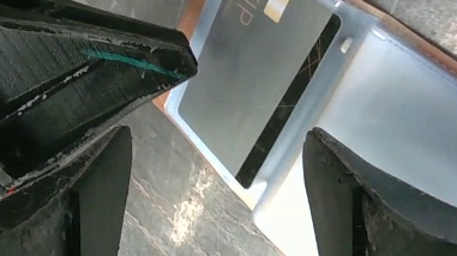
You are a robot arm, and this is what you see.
Tell me whether the card holder located at 422,117 is left or right of the end effector. The card holder located at 422,117? right.
tool tip to the grey-silver credit card, distance please
Answer in centimeters. Round it. Looks like 5 cm.
Estimate how far from the lens the card holder located at 422,117 is. Answer in centimeters. Round it. That's 14 cm.
